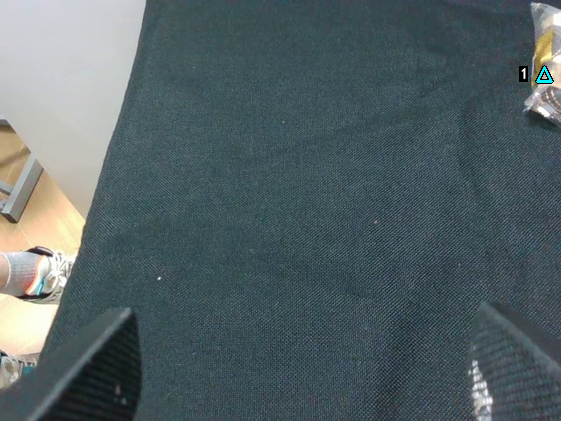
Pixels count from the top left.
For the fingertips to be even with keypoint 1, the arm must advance 14.0 inches.
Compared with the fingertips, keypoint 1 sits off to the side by 8.5 inches to the right.
